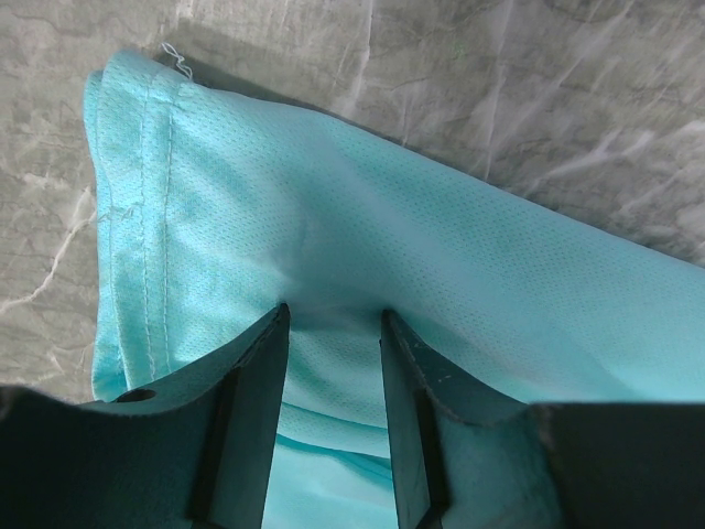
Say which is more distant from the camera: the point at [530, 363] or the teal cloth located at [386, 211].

The point at [530, 363].

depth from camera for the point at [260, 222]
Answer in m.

0.13 m.

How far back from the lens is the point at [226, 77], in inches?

4 in.

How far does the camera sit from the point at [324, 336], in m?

0.15 m.

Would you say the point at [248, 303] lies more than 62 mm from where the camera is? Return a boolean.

True

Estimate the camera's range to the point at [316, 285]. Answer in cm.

14 cm.

